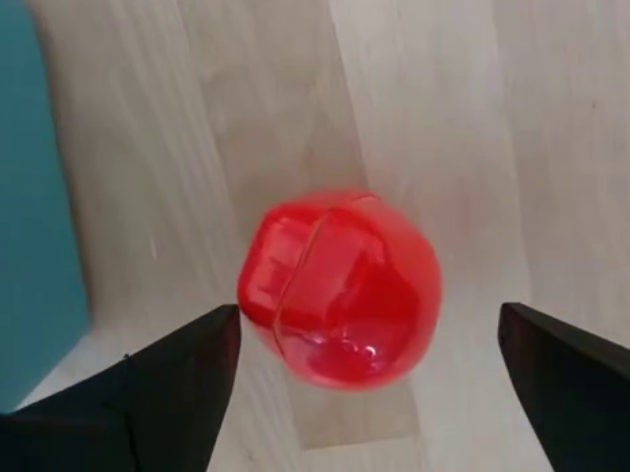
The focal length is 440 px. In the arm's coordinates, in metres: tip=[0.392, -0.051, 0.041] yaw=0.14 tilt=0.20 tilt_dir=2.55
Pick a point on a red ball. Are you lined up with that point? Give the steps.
Red ball: at (340, 290)
Going straight down, the gripper lands at: (369, 320)
Gap right in the image ≈ -0.007 m
Gap up in the image ≈ 0.010 m
Image right, in the arm's axes = (cos(yaw), sin(yaw)) = (cos(0.14), sin(0.14)) = (0.990, 0.140)
Image up, in the arm's axes = (-sin(yaw), cos(yaw)) = (-0.140, 0.990)
Move = gap right × image right + gap up × image up = -0.007 × (0.990, 0.140) + 0.010 × (-0.140, 0.990) = (-0.008, 0.009) m
New position = tip + move = (0.392, -0.051) + (-0.008, 0.009) = (0.384, -0.042) m
Length of the move = √((-0.008)² + 0.009²) = 0.012 m
Lined up (within 0.02 m)? 0.012 < 0.02, so yes
